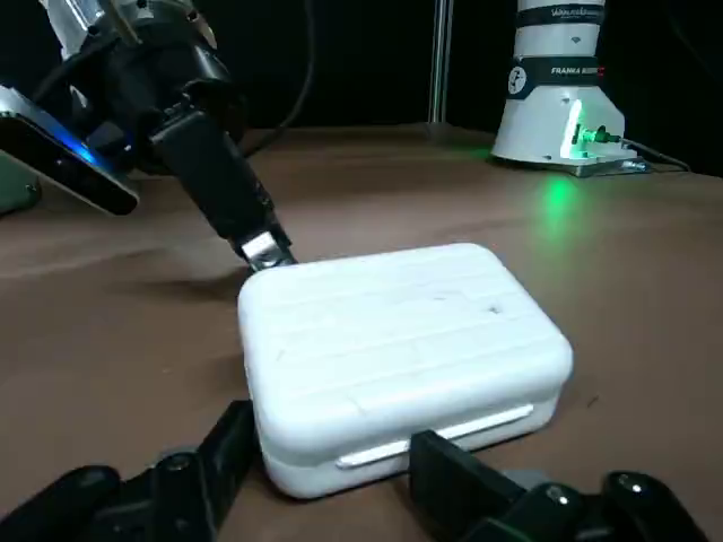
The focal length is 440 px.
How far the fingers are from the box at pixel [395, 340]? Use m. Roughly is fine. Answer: 0.04
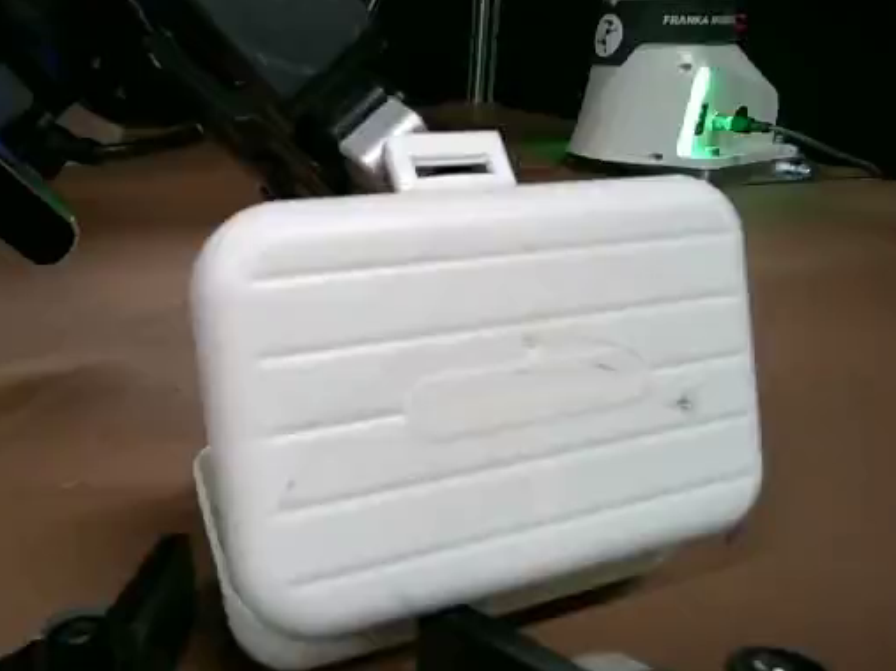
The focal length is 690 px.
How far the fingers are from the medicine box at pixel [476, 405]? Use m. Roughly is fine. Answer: 0.07
